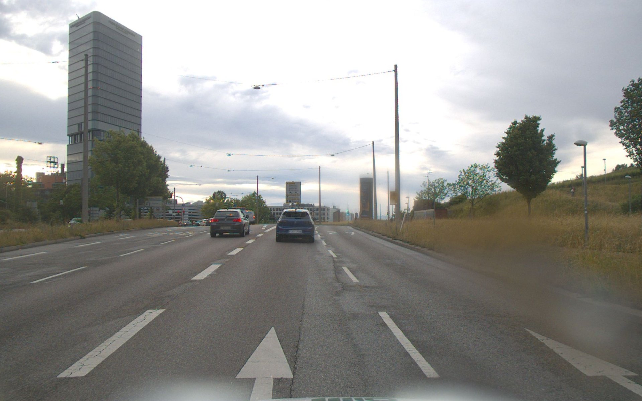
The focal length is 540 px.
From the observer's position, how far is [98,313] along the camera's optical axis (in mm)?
7461

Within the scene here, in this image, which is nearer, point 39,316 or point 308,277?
point 39,316

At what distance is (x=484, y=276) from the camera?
38.2ft

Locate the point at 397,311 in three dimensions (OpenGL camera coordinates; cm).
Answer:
(100, -152, -757)

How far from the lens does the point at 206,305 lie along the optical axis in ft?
25.8

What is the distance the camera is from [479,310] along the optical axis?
7577 mm

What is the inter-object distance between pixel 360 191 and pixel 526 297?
160 ft

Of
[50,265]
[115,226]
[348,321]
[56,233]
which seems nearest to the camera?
[348,321]

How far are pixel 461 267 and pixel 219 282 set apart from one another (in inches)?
255

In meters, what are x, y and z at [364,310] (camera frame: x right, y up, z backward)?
(0.55, -1.53, -7.65)

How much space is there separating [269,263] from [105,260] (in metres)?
4.71

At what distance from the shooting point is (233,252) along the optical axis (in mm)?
16813

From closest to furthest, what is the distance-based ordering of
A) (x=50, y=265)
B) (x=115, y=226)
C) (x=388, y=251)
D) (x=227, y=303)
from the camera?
(x=227, y=303) → (x=50, y=265) → (x=388, y=251) → (x=115, y=226)

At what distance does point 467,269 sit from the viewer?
13.2 meters

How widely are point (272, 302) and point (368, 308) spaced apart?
1.49m

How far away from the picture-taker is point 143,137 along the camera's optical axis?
60.3 meters

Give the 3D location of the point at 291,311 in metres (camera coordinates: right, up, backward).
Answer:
(-0.48, -1.52, -7.51)

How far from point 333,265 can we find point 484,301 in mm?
5796

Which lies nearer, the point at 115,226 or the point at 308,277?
the point at 308,277

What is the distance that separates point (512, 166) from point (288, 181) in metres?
43.8

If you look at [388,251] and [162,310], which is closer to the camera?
[162,310]

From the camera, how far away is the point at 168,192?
241 ft

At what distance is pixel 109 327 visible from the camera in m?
6.49
